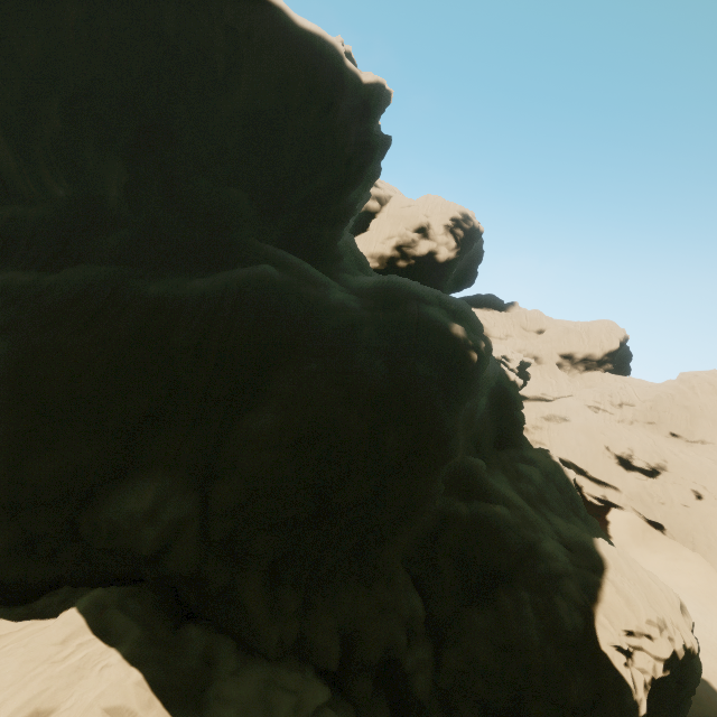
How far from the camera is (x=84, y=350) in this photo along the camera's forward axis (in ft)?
65.1

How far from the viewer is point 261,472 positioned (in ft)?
60.5

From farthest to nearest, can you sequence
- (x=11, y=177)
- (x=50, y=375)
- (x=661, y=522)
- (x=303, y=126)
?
(x=661, y=522) > (x=303, y=126) > (x=11, y=177) > (x=50, y=375)

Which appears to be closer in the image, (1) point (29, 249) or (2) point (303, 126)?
(1) point (29, 249)

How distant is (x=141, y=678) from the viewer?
12.3m

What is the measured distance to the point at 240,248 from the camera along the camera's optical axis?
26516 millimetres

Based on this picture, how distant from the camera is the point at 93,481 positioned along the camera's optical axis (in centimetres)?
1805

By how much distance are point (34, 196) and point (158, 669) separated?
93.0 ft

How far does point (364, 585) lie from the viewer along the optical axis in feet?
70.0

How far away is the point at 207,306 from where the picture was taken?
900 inches

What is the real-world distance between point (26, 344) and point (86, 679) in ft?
52.2

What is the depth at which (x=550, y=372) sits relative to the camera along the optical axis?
72.3m

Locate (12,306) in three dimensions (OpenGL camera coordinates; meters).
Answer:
(-19.13, 2.88, -19.84)

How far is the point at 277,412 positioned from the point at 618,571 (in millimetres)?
24495

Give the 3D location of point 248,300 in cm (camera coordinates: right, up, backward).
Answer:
(-713, 373, -2317)

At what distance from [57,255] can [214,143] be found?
41.2 ft

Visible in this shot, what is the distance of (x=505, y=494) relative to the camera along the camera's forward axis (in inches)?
1125

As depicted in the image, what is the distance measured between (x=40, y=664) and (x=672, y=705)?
104 feet

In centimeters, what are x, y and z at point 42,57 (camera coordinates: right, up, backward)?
(-1679, 1596, -1902)

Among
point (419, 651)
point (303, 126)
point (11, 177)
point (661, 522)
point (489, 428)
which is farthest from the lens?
point (661, 522)

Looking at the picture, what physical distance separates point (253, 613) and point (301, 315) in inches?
656

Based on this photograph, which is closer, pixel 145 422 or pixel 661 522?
pixel 145 422

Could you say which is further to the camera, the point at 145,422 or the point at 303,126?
the point at 303,126
